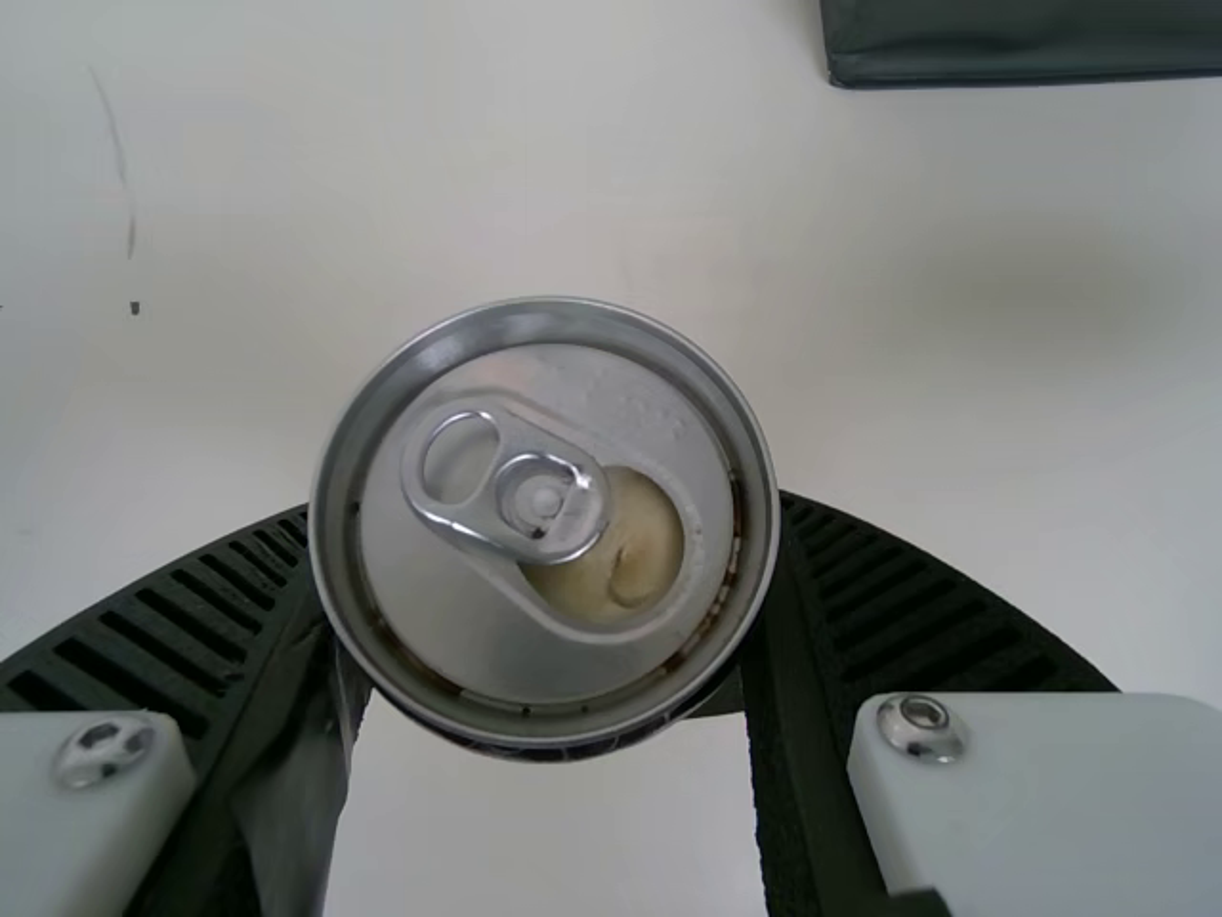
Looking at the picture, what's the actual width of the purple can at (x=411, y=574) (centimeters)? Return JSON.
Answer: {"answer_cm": 6.3}
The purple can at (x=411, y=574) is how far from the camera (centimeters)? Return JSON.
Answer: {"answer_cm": 10.1}
